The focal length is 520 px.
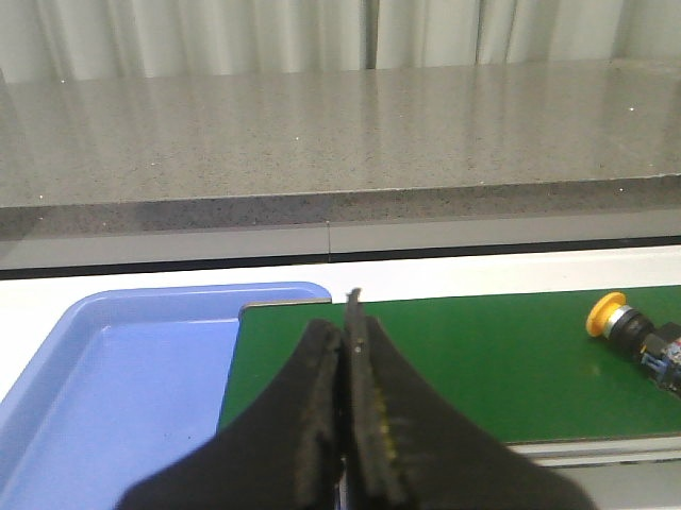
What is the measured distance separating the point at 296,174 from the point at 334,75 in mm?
490

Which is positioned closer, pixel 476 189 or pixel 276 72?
pixel 476 189

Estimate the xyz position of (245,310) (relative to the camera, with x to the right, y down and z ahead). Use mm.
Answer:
(-81, 65, 443)

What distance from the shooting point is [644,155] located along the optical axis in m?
0.648

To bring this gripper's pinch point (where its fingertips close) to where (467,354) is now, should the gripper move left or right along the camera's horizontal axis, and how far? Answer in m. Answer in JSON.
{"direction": "right", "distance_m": 0.094}

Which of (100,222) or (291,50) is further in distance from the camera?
(291,50)

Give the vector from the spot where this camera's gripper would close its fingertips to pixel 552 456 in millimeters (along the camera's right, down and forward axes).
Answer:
(131, 105, 211)

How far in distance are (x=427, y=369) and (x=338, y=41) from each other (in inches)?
32.19

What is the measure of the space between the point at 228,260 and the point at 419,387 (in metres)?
0.575

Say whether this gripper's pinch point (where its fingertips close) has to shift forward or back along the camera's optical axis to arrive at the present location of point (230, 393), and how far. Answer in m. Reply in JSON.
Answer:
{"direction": "forward", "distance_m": 0.250}

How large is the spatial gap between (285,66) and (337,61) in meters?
0.106

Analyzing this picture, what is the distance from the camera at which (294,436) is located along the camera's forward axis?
0.218ft

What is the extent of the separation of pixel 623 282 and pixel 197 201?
0.480 metres

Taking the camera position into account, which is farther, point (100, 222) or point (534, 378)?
point (100, 222)

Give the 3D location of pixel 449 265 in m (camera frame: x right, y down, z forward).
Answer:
(0.130, 0.037, 0.627)

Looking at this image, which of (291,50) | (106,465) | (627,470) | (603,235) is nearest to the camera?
(627,470)

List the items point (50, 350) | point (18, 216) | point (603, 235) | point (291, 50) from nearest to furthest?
point (50, 350), point (18, 216), point (603, 235), point (291, 50)

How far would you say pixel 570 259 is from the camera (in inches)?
24.68

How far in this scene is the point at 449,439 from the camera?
0.213ft

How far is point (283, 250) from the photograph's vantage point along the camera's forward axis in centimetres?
63.1

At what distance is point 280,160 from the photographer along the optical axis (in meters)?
0.675

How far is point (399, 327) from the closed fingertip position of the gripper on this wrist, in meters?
0.308

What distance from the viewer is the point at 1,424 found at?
1.301 ft

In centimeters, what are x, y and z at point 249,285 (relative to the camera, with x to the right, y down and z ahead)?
(-9.5, 5.3, 54.4)

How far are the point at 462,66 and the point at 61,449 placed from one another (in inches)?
38.13

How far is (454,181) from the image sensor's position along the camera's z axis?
1.984ft

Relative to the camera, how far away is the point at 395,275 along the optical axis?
610 mm
